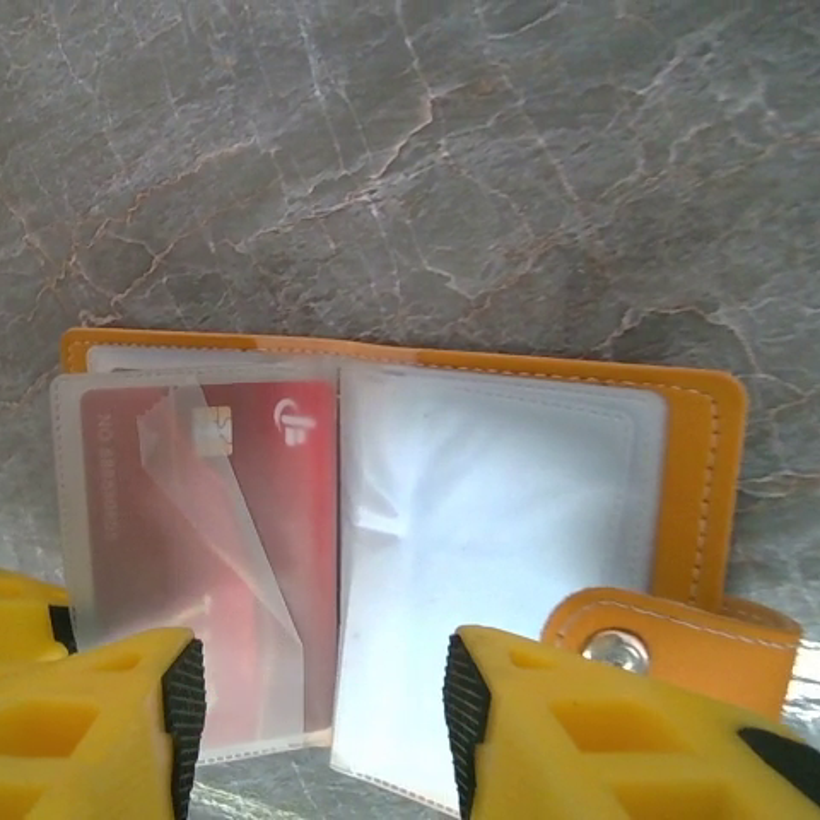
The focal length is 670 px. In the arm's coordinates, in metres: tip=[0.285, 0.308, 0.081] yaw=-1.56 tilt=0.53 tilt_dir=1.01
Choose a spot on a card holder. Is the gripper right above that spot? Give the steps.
Card holder: pixel (704, 448)
Going straight down, the gripper lands at: (435, 530)
Gap right in the image ≈ 0.048 m
Gap up in the image ≈ 0.021 m
Image right, in the arm's axes = (cos(yaw), sin(yaw)) = (cos(-1.56), sin(-1.56)) = (0.011, -1.000)
Image up, in the arm's axes = (-sin(yaw), cos(yaw)) = (1.000, 0.011)
Move = gap right × image right + gap up × image up = 0.048 × (0.011, -1.000) + 0.021 × (1.000, 0.011) = (0.022, -0.048) m
Goal = tip + move = (0.285, 0.308) + (0.022, -0.048) = (0.307, 0.260) m
Length of the move = √(0.022² + (-0.048)²) = 0.053 m
Lined up (within 0.02 m)? 0.053 ≥ 0.02, so no
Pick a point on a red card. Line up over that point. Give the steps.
Red card: pixel (272, 564)
Going straight down, the gripper lands at: (435, 530)
Gap right in the image ≈ -0.034 m
Gap up in the image ≈ -0.011 m
Image right, in the arm's axes = (cos(yaw), sin(yaw)) = (cos(-1.56), sin(-1.56)) = (0.011, -1.000)
Image up, in the arm's axes = (-sin(yaw), cos(yaw)) = (1.000, 0.011)
Move = gap right × image right + gap up × image up = -0.034 × (0.011, -1.000) + (-0.011) × (1.000, 0.011) = (-0.011, 0.034) m
Goal = tip + move = (0.285, 0.308) + (-0.011, 0.034) = (0.274, 0.342) m
Length of the move = √((-0.011)² + 0.034²) = 0.036 m
Lined up before moving (within 0.02 m)? 0.036 ≥ 0.02, so no
